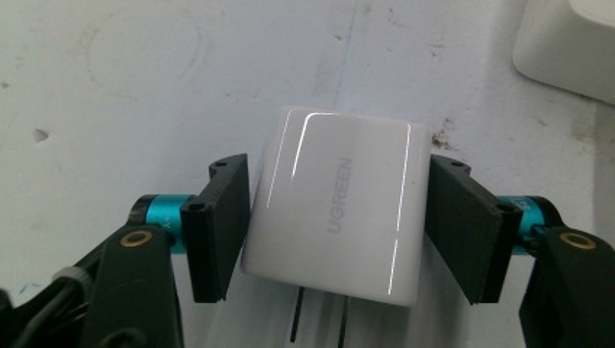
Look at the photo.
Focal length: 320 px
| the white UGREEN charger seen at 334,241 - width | 45 mm |
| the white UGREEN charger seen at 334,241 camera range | 80 mm |
